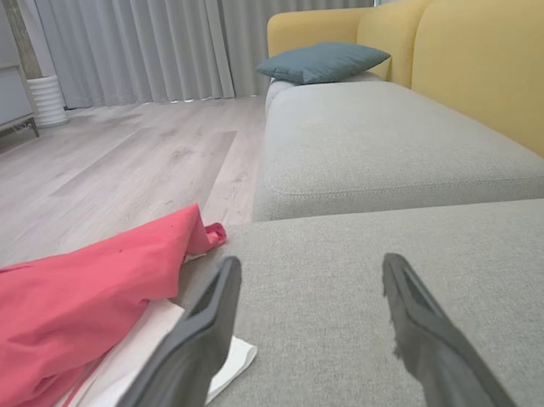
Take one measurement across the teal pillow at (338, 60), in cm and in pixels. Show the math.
Actual size ~ 64.8 cm
Opposite edges: (256, 68), (389, 56)
Apparent size = sqrt((389 - 256)**2 + (68 - 56)**2) = 134 px
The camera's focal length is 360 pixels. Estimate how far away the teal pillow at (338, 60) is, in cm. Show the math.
Depth = focal length * actual size / apparent size = 360 * 64.8 / 134 = 174.1 cm
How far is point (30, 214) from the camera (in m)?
1.395
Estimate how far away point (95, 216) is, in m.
1.340
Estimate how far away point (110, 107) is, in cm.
345.9
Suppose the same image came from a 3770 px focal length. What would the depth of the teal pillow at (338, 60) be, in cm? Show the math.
Depth = focal length * actual size / apparent size = 3770 * 64.8 / 134 = 1823.1 cm
